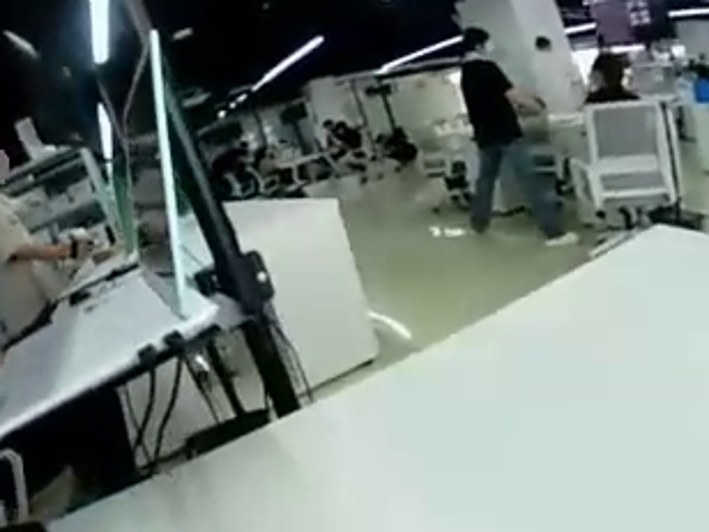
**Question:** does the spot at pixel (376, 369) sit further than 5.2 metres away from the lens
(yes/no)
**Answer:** No.

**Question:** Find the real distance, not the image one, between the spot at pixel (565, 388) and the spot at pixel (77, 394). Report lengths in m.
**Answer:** 0.4

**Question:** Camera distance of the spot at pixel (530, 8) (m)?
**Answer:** 4.7

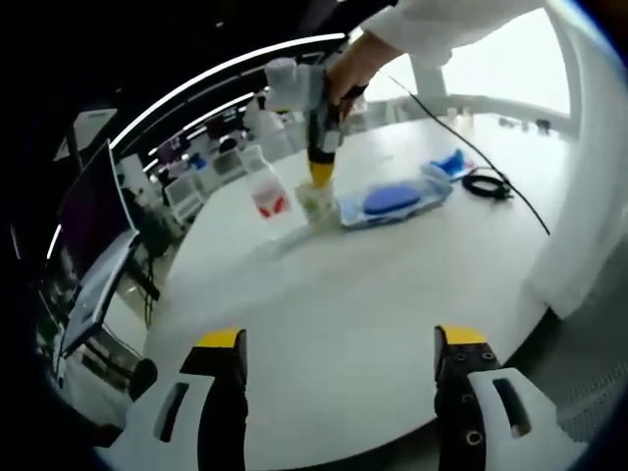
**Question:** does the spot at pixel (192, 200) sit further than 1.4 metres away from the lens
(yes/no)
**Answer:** Yes.

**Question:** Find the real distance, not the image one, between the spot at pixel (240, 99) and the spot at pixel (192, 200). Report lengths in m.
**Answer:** 3.3

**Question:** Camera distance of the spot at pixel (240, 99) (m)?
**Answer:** 3.9

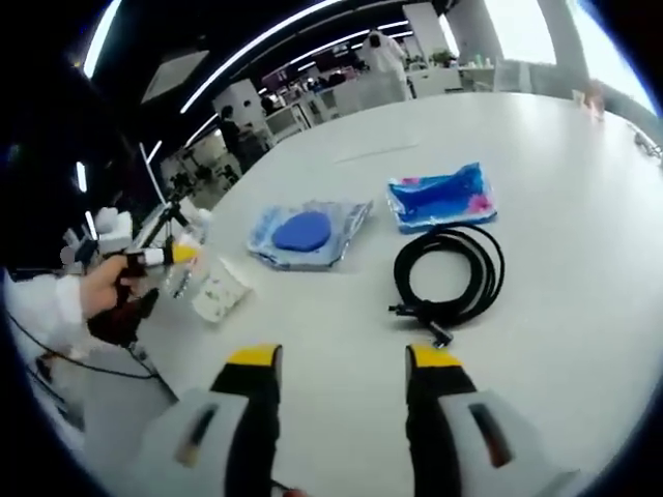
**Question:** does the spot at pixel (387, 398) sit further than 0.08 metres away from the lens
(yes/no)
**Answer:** Yes.

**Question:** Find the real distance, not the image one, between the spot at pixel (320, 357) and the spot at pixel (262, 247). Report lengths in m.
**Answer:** 0.2

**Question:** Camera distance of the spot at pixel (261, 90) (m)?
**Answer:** 4.3

